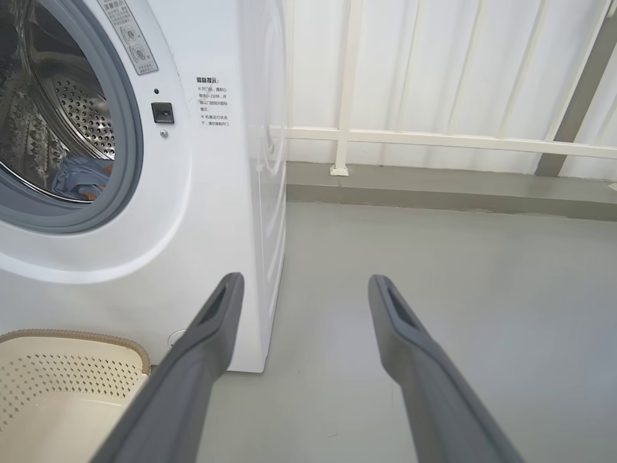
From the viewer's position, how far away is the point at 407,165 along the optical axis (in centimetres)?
126.9

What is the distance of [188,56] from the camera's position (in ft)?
0.955

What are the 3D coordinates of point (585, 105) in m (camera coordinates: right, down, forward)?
(0.939, -0.428, 1.068)

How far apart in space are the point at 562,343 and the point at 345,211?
2.203 ft

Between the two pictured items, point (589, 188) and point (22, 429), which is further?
point (589, 188)

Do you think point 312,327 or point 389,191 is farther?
point 389,191

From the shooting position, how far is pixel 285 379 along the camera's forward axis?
1.854 feet

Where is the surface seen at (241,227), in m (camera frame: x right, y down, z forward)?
(-0.084, -0.005, 0.390)

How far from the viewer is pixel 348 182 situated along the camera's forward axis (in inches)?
44.89

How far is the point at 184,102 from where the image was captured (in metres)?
0.326

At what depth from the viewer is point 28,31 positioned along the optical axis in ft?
1.758

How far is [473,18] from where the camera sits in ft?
3.144

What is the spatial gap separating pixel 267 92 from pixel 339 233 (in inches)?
24.50

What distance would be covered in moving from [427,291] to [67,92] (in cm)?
91.2

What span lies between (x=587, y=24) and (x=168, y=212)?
1.332m

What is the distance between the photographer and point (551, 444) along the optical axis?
485mm

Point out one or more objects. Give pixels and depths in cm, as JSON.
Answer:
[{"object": "basket", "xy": [78, 335], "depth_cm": 46.6}, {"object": "white railing", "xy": [463, 138], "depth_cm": 112.2}]
